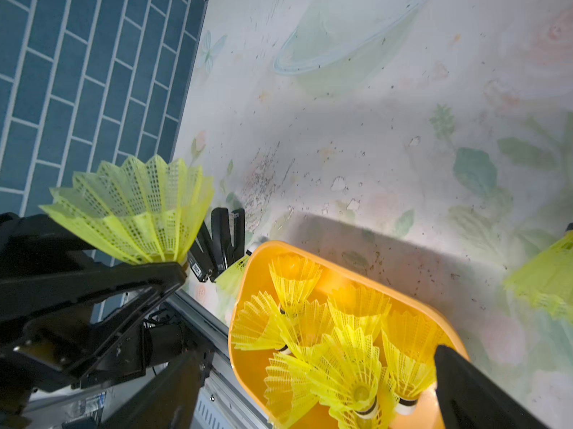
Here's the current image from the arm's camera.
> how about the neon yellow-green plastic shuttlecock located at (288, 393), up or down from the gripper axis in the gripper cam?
Down.
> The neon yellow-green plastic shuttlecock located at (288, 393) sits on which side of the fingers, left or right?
Left.
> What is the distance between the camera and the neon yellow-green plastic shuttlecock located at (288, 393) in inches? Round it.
10 in.
